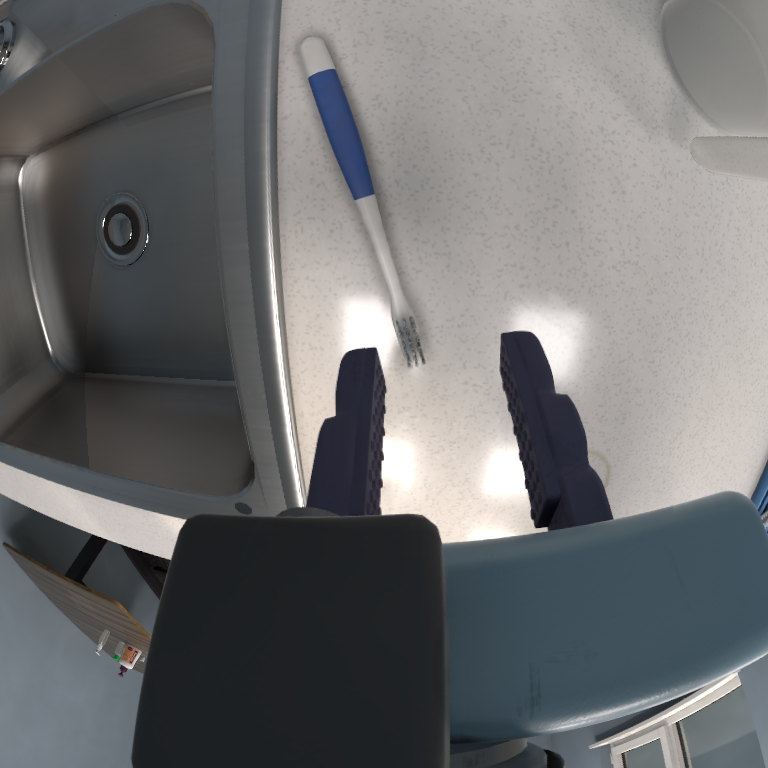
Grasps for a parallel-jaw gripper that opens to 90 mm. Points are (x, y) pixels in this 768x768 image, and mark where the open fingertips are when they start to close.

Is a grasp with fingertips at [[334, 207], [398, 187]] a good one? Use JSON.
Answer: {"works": true}

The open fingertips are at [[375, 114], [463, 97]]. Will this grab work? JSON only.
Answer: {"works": false, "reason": "misses"}

